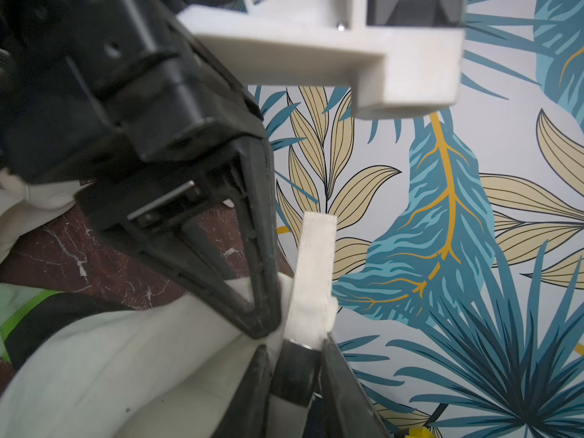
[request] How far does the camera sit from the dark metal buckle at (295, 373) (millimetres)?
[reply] 94 millimetres.
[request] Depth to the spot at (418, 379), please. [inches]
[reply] 22.7 inches.
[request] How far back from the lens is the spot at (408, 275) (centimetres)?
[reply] 55.5 centimetres.
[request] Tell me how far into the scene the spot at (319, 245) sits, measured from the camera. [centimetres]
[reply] 10.2 centimetres.
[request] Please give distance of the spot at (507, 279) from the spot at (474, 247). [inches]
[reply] 3.1 inches.
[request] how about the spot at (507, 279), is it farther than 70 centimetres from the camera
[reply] No.
